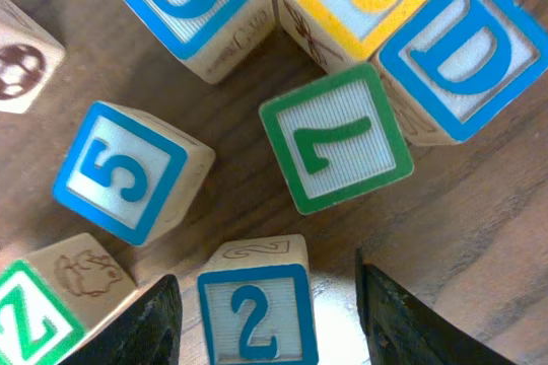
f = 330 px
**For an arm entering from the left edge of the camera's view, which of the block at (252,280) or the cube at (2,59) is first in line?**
the cube

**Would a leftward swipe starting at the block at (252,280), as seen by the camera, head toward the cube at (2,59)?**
yes

